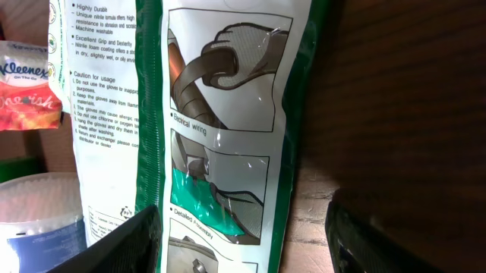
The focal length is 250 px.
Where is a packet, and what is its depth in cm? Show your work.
Pixel: (31, 106)
Edges: (30, 45), (30, 129)
Apparent size = 129 - 45 = 84 px
Real size ≈ 7.3 cm
Depth = focal length × real size / apparent size = 250 × 7.3 / 84 = 21.7 cm
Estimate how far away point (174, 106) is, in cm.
9.3
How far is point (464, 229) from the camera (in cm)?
7.2
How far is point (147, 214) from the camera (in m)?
0.09
